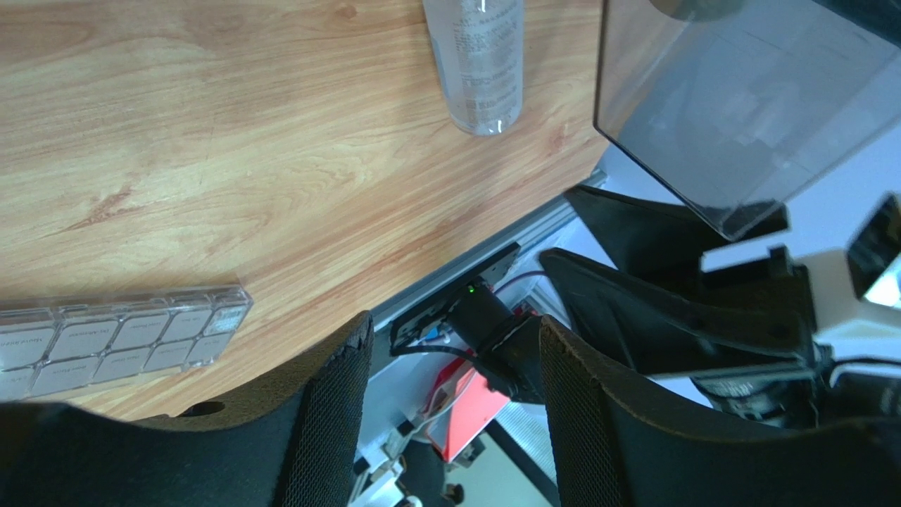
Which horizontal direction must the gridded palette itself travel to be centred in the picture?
Right
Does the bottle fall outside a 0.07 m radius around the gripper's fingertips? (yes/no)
Yes
